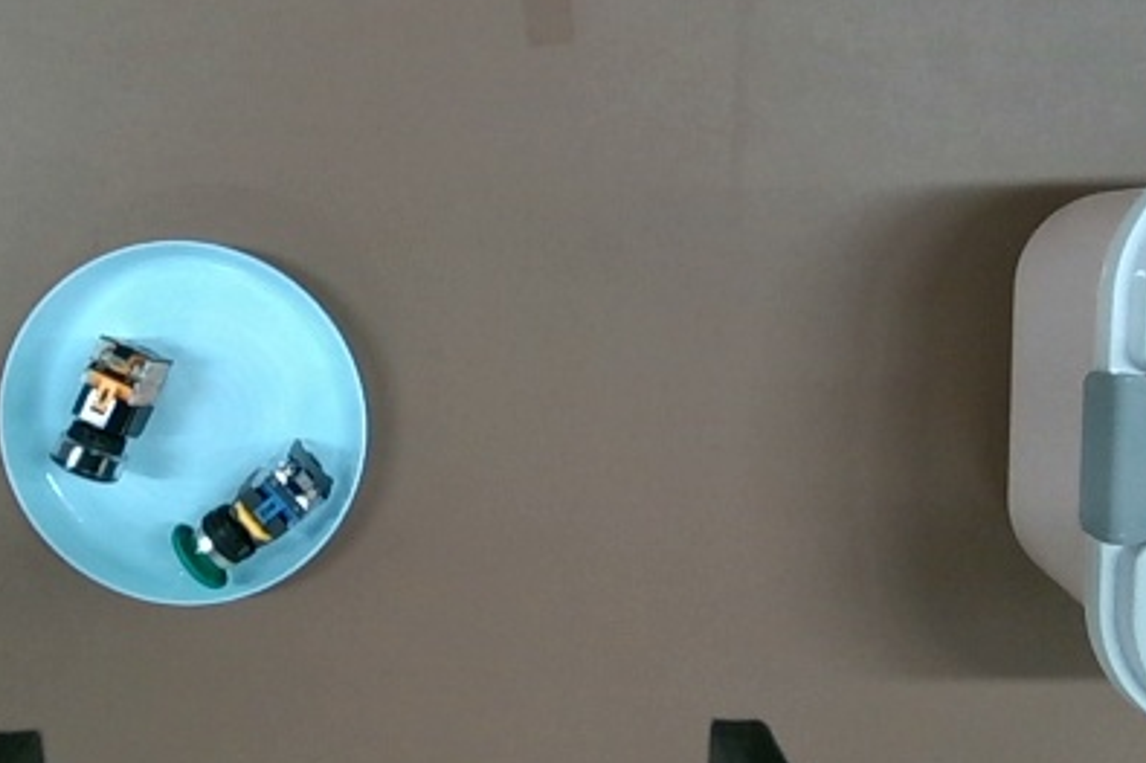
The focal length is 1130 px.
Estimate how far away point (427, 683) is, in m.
0.591
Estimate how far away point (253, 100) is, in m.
0.556
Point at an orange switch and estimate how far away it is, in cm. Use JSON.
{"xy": [114, 407], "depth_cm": 53.9}
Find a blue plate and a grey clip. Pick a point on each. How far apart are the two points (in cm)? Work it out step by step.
Blue plate: at (172, 317), depth ≈ 57.1 cm
Grey clip: at (1138, 459), depth ≈ 40.8 cm
Gap across the image ≈ 39.7 cm
Depth gap = 57.1 − 40.8 = 16.3 cm
Distance = √(gap across the image² + depth gap²) = √(39.7² + 16.3²) = 42.9 cm
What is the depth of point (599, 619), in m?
0.584
